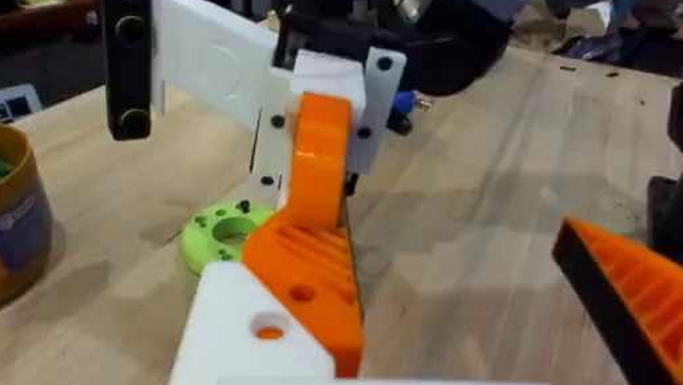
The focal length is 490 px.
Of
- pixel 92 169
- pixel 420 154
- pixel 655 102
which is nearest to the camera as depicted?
pixel 92 169

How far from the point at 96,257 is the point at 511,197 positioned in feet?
1.315

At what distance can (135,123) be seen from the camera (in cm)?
32.6

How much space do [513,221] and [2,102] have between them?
144.6 cm

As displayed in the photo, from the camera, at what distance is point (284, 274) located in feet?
0.515

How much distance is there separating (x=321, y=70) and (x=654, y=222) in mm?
402

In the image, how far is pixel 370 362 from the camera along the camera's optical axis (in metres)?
0.335

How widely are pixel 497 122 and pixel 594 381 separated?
15.50 inches

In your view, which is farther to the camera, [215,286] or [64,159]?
[64,159]

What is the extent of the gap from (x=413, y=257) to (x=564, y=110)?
41.0cm

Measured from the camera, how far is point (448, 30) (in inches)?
12.81

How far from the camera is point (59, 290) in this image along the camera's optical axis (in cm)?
37.2

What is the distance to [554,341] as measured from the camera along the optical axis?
1.174 ft

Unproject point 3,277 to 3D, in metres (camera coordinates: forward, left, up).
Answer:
(0.343, 0.243, -0.061)

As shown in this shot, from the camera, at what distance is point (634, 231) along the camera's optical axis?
0.473 m

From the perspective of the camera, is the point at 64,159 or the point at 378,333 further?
the point at 64,159

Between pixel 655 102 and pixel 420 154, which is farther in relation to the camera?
pixel 655 102

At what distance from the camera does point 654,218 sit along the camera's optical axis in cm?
47.3

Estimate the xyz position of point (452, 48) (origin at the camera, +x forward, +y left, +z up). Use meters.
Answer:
(0.325, -0.073, 0.094)

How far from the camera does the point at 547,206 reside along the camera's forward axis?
50.1 cm

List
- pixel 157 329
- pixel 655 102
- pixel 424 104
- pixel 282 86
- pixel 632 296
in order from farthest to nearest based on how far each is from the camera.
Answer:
pixel 655 102 > pixel 424 104 > pixel 157 329 > pixel 282 86 > pixel 632 296

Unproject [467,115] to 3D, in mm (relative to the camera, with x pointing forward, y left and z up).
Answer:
(670, -171, 104)

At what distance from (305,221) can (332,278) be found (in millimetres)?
28
